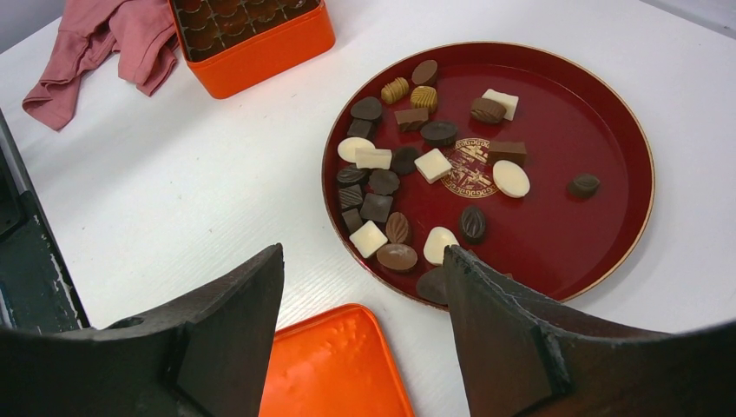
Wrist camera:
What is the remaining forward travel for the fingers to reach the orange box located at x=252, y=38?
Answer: 35.1 centimetres
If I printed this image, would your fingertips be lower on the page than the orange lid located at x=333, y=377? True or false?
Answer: false
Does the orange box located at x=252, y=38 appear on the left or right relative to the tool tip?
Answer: left
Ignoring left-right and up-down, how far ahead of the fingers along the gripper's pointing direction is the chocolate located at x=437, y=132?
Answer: 22.2 centimetres
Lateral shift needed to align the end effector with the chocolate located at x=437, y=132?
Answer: right by 7.5 centimetres
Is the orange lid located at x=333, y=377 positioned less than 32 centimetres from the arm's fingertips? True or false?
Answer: true
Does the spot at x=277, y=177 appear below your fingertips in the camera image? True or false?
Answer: false
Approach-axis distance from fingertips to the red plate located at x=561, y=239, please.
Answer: 10.7 centimetres
